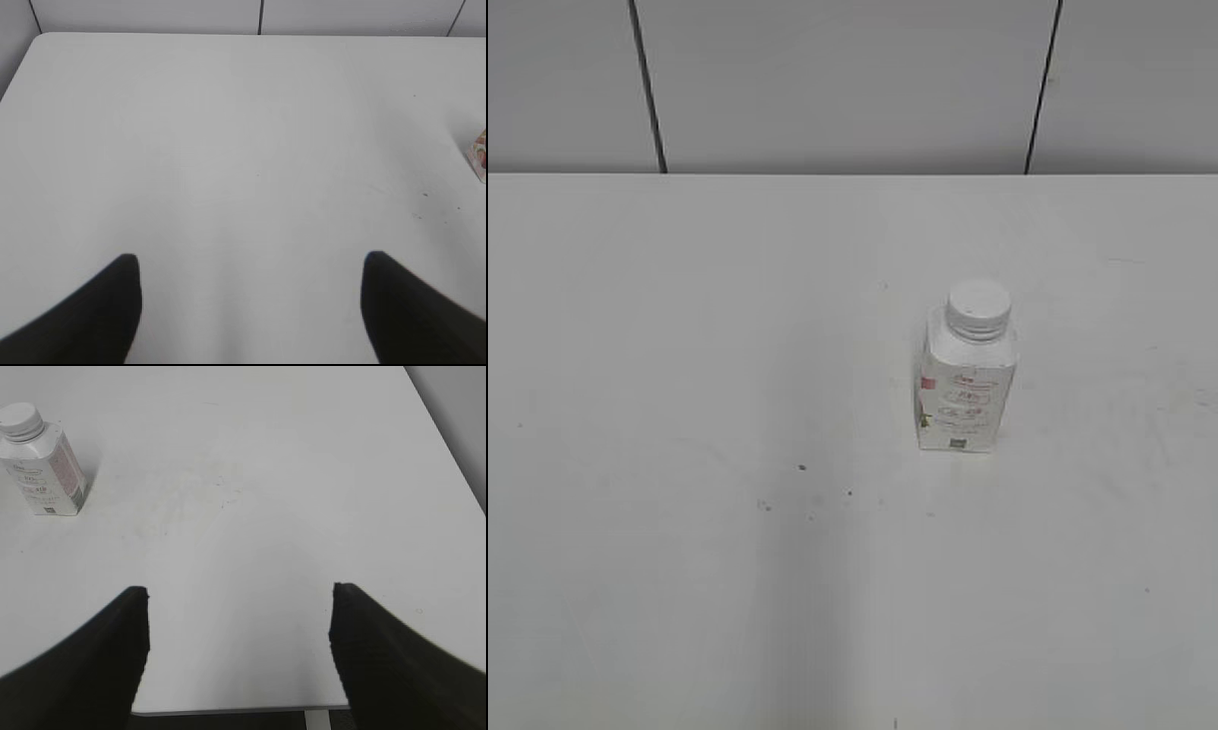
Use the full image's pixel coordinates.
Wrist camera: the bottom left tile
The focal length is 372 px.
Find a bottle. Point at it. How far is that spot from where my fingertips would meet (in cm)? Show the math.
Where the fingertips would meet: at (240, 612), depth ≈ 12.1 cm
Bottle: at (46, 469), depth ≈ 38.9 cm
Ahead = object depth - fingertip depth = 38.9 - 12.1 = 26.8 cm
Right of the fingertips ≈ -20.4 cm
Down from the fingertips ≈ -9.2 cm
Straight-line distance = sqrt(ahead^2 + right^2 + down^2) = sqrt(26.8^2 + (-20.4)^2 + (-9.2)^2) = 34.9 cm
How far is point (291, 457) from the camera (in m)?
0.506
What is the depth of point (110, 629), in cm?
9.0
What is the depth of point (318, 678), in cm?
33.3
